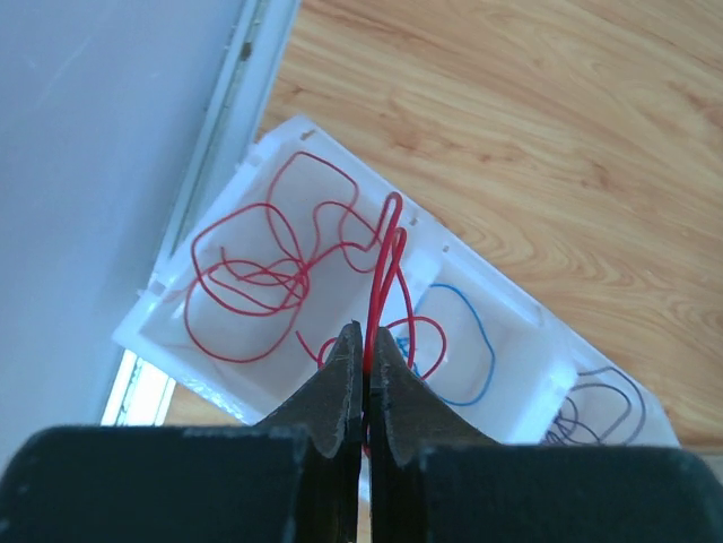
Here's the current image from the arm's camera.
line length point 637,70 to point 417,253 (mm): 293
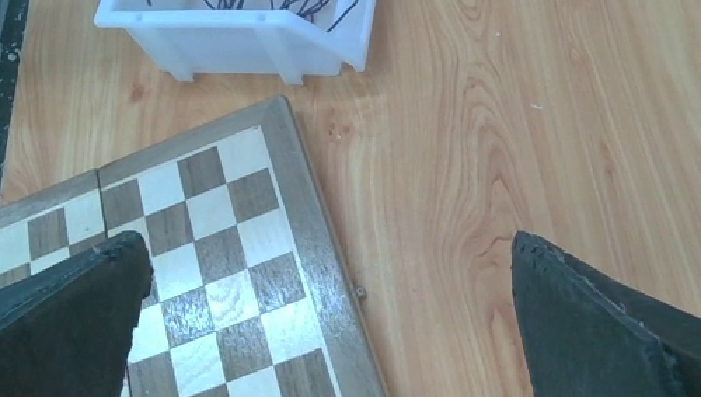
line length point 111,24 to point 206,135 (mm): 99
